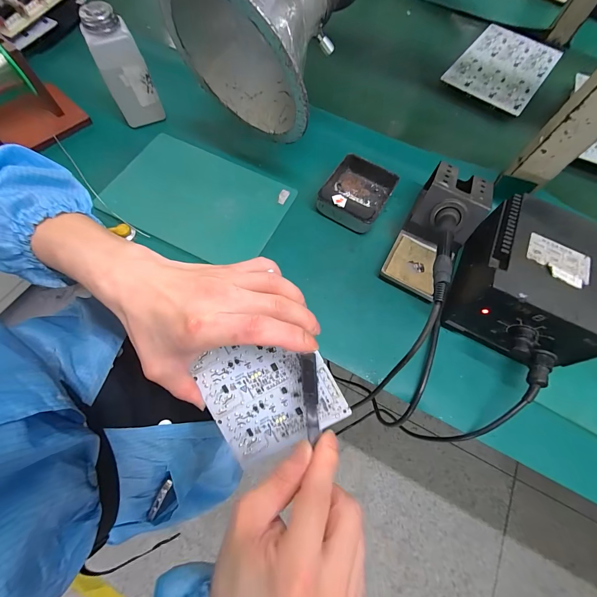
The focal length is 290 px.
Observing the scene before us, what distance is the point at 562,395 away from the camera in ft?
0.98

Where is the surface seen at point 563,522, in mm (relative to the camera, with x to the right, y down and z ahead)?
(829, 701, 894)

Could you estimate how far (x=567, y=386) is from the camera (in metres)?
0.30

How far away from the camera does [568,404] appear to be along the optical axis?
296 millimetres

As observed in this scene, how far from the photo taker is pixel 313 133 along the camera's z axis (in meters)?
0.42

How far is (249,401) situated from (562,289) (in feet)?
0.95

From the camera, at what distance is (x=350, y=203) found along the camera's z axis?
13.54 inches

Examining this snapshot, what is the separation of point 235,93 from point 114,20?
143 mm

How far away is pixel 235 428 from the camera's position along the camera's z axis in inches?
9.54

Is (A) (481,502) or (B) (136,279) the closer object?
(B) (136,279)

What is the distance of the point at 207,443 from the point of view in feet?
1.54

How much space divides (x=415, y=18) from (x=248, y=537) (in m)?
0.83

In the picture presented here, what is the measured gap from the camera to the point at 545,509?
89.9 cm

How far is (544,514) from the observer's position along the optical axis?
2.932ft

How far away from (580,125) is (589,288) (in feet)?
0.55

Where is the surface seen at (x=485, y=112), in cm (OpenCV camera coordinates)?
(29.6, -29.4, 45.2)

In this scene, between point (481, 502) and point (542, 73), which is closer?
point (542, 73)

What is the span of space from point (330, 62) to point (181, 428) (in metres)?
0.63

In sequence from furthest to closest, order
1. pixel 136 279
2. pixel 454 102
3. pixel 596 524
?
pixel 596 524
pixel 454 102
pixel 136 279

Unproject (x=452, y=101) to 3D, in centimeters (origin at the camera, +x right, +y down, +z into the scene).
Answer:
(24.9, -31.8, 46.3)

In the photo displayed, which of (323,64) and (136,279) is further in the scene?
(323,64)

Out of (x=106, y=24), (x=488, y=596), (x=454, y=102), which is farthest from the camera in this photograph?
(x=488, y=596)

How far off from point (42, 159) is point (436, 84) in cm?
56.2
